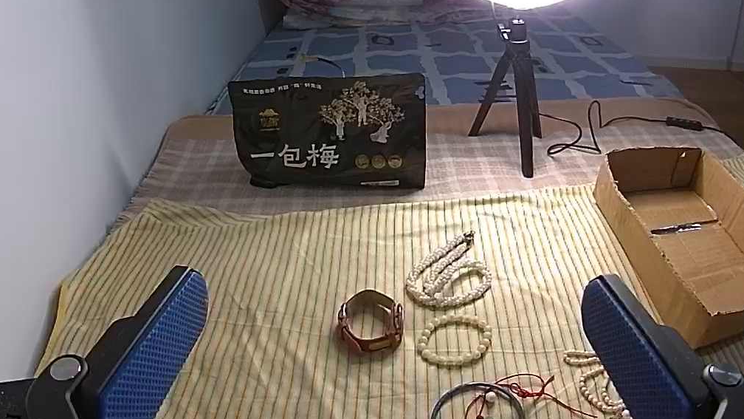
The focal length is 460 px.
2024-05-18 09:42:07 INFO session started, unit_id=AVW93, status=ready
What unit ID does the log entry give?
AVW93
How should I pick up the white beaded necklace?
gently, without pulling on the string
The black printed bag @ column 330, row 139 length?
approximately 23.6 cm
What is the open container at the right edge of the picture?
a cardboard box
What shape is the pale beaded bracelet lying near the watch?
a round ring
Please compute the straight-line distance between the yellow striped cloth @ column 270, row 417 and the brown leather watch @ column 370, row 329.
approximately 11.9 cm
